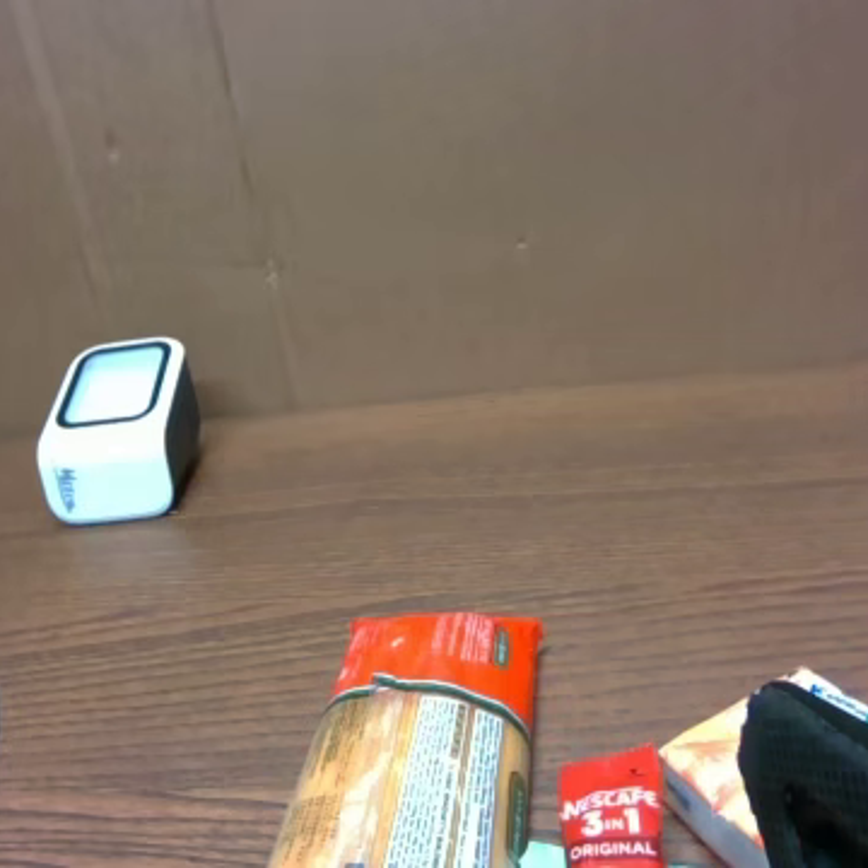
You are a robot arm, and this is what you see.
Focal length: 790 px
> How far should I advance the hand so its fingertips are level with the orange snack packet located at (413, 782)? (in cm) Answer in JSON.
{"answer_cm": 11.5}
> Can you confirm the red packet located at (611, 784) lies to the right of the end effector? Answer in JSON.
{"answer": true}
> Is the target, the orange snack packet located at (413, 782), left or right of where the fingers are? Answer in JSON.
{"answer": "right"}
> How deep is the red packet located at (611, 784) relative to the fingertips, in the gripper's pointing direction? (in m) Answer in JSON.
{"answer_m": 0.108}
